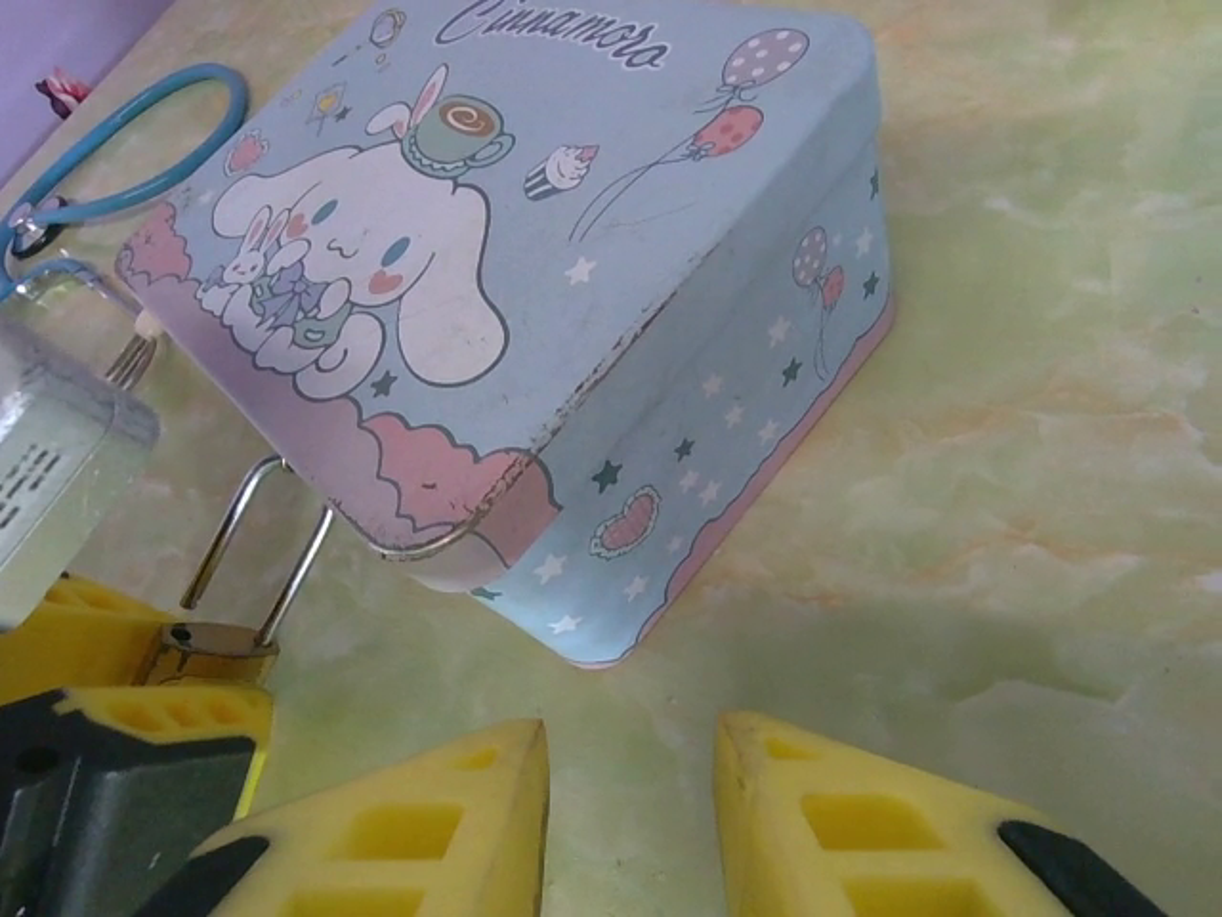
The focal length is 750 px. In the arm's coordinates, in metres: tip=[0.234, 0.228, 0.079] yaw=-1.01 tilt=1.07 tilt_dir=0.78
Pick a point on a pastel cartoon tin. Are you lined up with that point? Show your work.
Pastel cartoon tin: at (575, 287)
Spot straight below the gripper: (762, 824)
Error right in the image ≈ -0.005 m
Error up in the image ≈ 0.077 m
Image right, in the arm's axes = (cos(yaw), sin(yaw)) = (cos(-1.01), sin(-1.01)) = (0.532, -0.847)
Image up, in the arm's axes = (-sin(yaw), cos(yaw)) = (0.847, 0.532)
Move = error right * image right + error up * image up = -0.005 * (0.532, -0.847) + 0.077 * (0.847, 0.532) = (0.063, 0.045) m
Target = tip + move = (0.234, 0.228) + (0.063, 0.045) = (0.297, 0.273) m
Length of the move = sqrt(0.063^2 + 0.045^2) = 0.077 m
Lined up (within 0.02 m)? 0.077 >= 0.02, so no
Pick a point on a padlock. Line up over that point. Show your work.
Padlock: at (212, 644)
Spot straight below the gripper: (762, 824)
Error right in the image ≈ -0.131 m
Error up in the image ≈ 0.047 m
Image right, in the arm's axes = (cos(yaw), sin(yaw)) = (cos(-1.01), sin(-1.01)) = (0.532, -0.847)
Image up, in the arm's axes = (-sin(yaw), cos(yaw)) = (0.847, 0.532)
Move = error right * image right + error up * image up = -0.131 * (0.532, -0.847) + 0.047 * (0.847, 0.532) = (-0.030, 0.136) m
Target = tip + move = (0.234, 0.228) + (-0.030, 0.136) = (0.204, 0.364) m
Length of the move = sqrt((-0.030)^2 + 0.136^2) = 0.139 m
Lined up already (within 0.02 m)? 0.139 >= 0.02, so no
